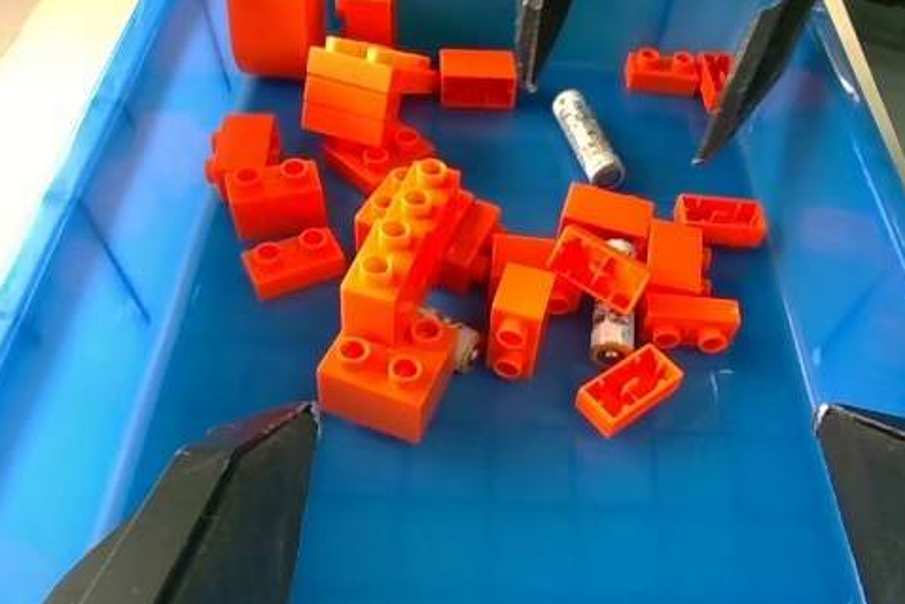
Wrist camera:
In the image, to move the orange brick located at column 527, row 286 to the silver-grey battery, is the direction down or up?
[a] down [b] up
[b] up
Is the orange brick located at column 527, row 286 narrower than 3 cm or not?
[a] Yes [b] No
[a] Yes
